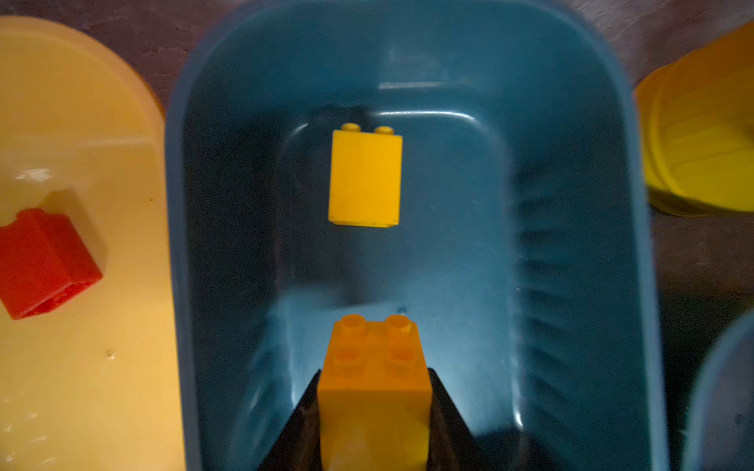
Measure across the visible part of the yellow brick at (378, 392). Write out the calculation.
True span ≈ 3.2 cm
Edges: (317, 392), (432, 392)
Span in pixels = 432 - 317 = 115 px
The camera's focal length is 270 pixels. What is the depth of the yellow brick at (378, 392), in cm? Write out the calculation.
Depth = focal length × true span / span in pixels = 270 × 3.2 / 115 = 7.5 cm
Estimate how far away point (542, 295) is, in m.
0.141
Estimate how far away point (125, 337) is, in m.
0.144
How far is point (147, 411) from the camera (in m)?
0.145
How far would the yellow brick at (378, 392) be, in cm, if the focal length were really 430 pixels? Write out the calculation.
Depth = focal length × true span / span in pixels = 430 × 3.2 / 115 = 12.0 cm
